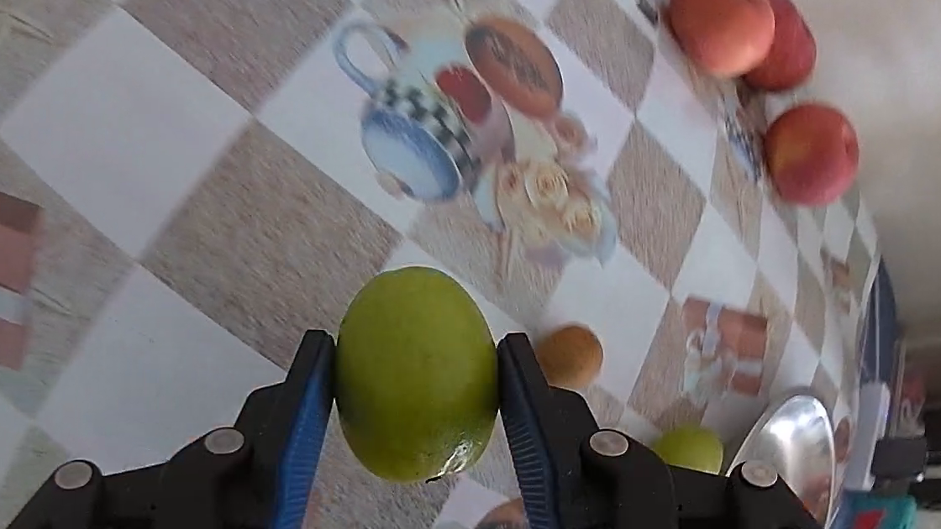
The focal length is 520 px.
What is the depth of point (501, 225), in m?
0.198
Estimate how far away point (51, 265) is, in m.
0.127
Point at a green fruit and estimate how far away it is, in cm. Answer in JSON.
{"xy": [417, 377], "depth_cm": 9.8}
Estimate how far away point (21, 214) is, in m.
0.125
